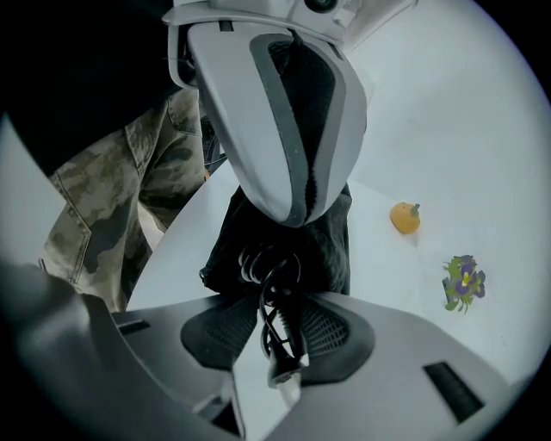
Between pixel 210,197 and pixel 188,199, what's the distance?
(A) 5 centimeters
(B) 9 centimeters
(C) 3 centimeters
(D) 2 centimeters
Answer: A
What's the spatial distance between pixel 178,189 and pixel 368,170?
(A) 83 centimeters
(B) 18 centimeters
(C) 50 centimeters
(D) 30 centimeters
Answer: A
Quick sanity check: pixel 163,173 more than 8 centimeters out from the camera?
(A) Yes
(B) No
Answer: A
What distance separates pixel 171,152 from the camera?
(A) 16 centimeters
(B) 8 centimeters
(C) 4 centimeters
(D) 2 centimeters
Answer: A
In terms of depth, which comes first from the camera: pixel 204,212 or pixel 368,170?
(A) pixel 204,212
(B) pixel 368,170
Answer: A
